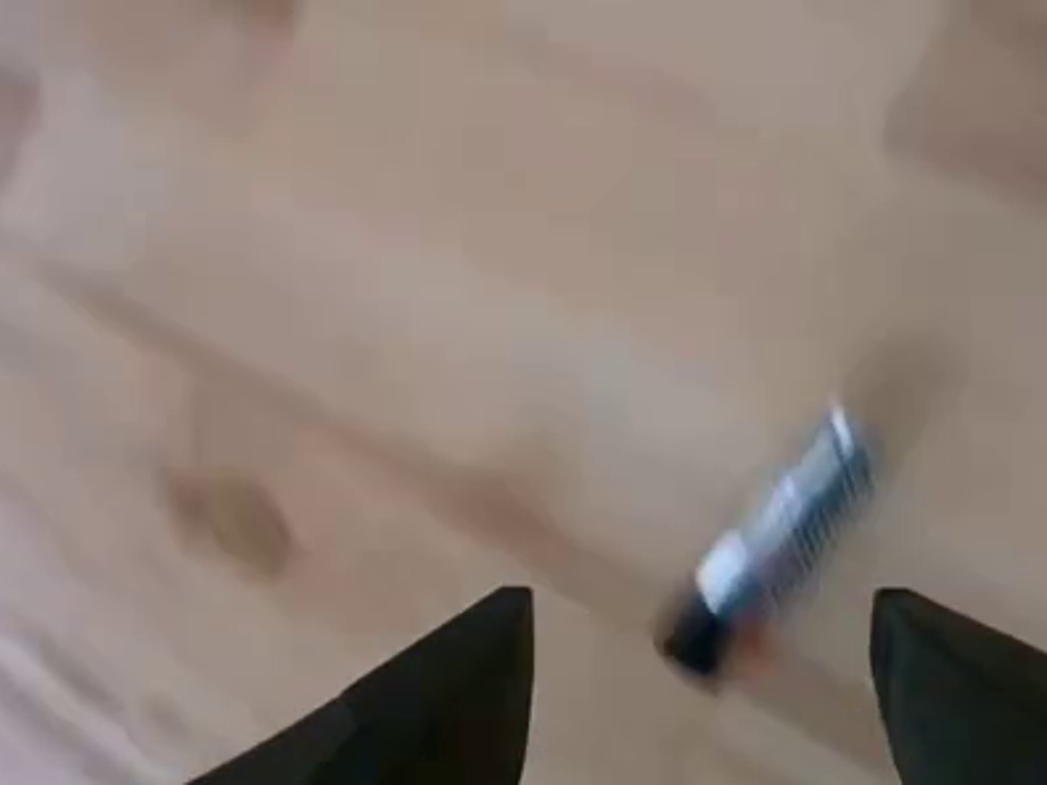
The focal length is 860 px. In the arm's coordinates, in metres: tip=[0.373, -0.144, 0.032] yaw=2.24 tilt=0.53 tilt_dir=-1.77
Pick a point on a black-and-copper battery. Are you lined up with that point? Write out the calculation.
Black-and-copper battery: pixel (757, 566)
Going straight down, the gripper lands at: (777, 604)
Gap right in the picture ≈ -0.003 m
Gap up in the picture ≈ 0.006 m
Picture right, in the arm's axes = (cos(yaw), sin(yaw)) = (cos(2.24), sin(2.24)) = (-0.620, 0.784)
Picture up, in the arm's axes = (-sin(yaw), cos(yaw)) = (-0.784, -0.620)
Move = gap right · picture right + gap up · picture up = -0.003 · (-0.620, 0.784) + 0.006 · (-0.784, -0.620) = (-0.003, -0.006) m
Target = tip + move = (0.373, -0.144) + (-0.003, -0.006) = (0.370, -0.150) m
Distance to move = √((-0.003)² + (-0.006)²) = 0.007 m
Lined up (within 0.02 m)? 0.007 < 0.02, so yes
